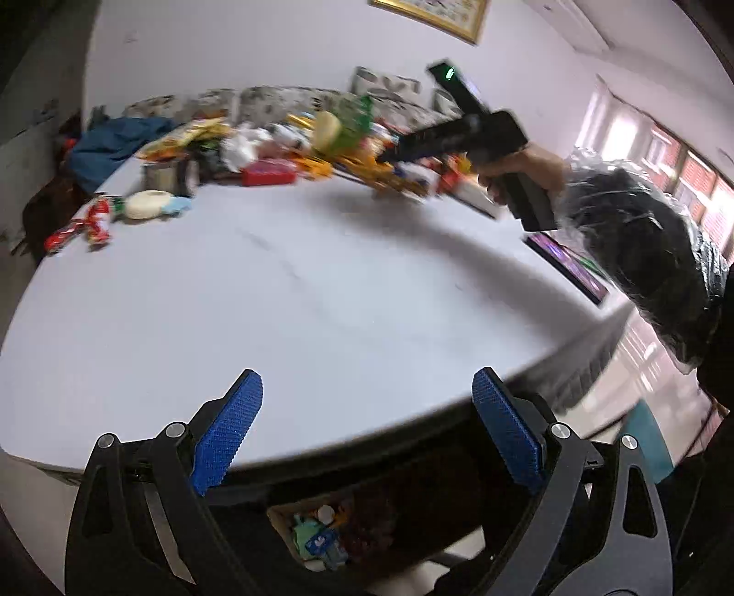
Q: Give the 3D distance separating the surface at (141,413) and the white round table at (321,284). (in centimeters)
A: 16
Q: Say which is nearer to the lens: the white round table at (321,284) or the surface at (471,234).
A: white round table at (321,284)
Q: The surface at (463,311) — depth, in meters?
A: 0.23
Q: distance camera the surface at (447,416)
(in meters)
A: 0.17
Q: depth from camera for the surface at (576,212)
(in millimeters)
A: 215
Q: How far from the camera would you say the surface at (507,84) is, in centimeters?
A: 186
